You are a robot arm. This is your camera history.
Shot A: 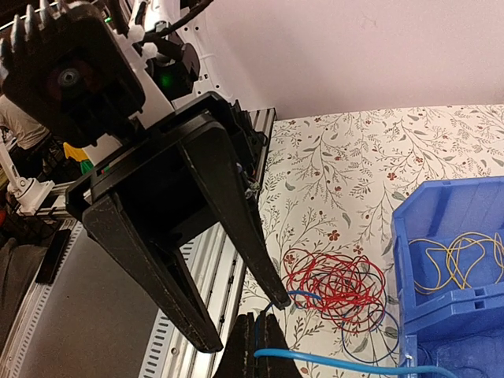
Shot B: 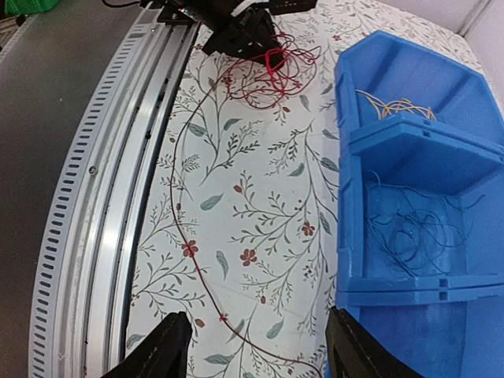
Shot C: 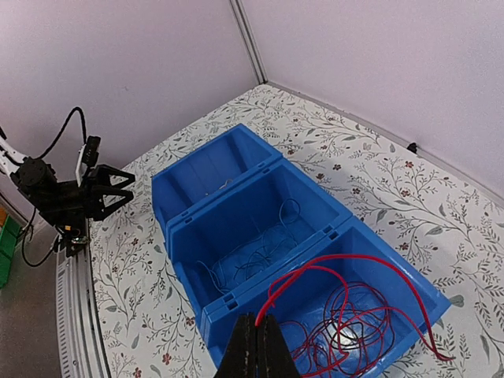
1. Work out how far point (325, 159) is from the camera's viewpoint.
About 536 mm.
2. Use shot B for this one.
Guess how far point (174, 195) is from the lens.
About 296 mm.
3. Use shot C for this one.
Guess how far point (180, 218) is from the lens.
About 377 mm.
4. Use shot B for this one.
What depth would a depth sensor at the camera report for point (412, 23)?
About 505 mm.
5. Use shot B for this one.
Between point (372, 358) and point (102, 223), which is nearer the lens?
Point (372, 358).
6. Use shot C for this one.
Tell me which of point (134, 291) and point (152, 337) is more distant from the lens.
Point (134, 291).
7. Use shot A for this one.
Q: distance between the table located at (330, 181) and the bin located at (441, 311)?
About 317 mm.
